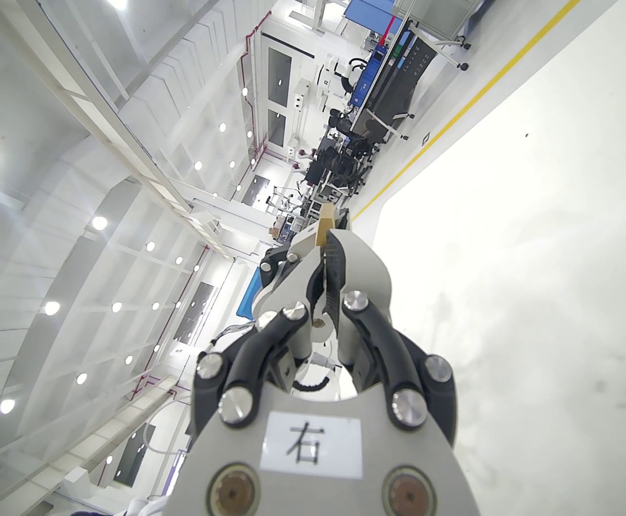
In camera coordinates, the small brass key located at (324, 221) has a depth of 143mm.
Relative to the camera, the spot at pixel (474, 240) sits at a depth of 296mm.
From the look of it, the spot at pixel (311, 26) is 4630mm from the camera.
Of the spot at pixel (517, 130) and the spot at pixel (283, 40), the camera is closer to the spot at pixel (517, 130).
The spot at pixel (201, 244) is at a depth of 6276mm.
